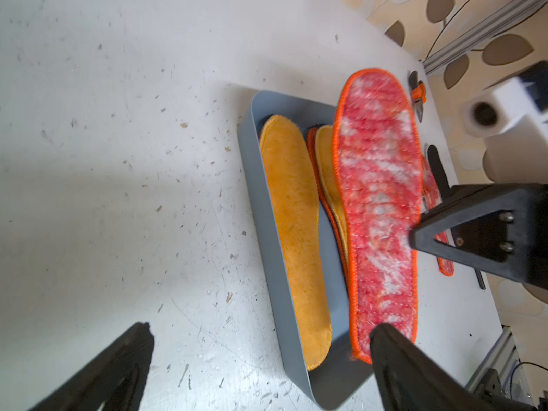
The scene depth at the spot at pixel (x=226, y=381) is 180 mm.
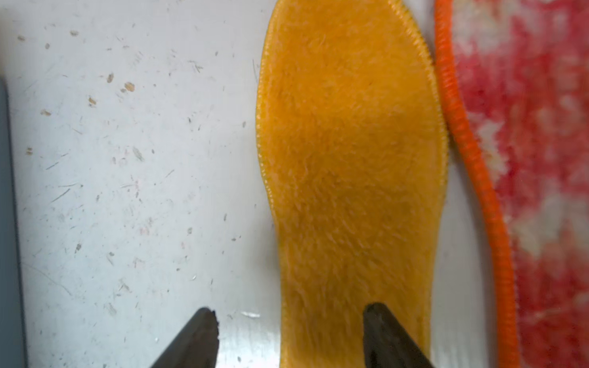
The scene depth at the spot at pixel (x=418, y=2) is 117 mm.
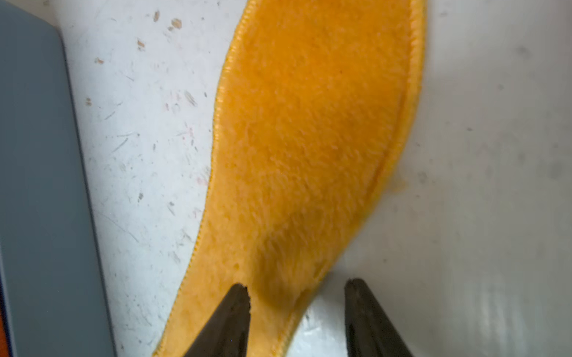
The scene depth at the spot at pixel (x=335, y=341) is 106 mm.
